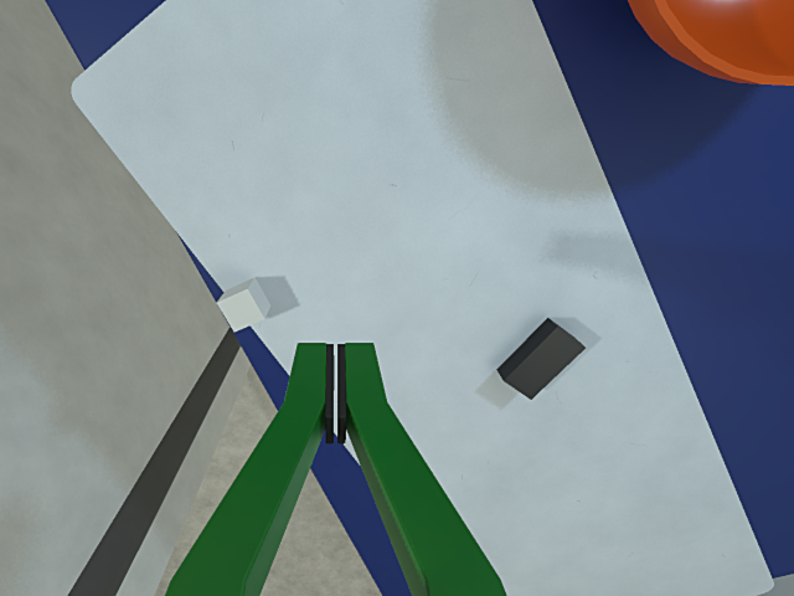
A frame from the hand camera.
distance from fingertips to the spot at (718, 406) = 276 millimeters
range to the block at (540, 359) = 245 millimeters
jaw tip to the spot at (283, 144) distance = 128 millimeters
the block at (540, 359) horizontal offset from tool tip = right: 117 millimeters
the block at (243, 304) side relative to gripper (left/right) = left
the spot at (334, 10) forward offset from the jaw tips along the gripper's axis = 135 millimeters
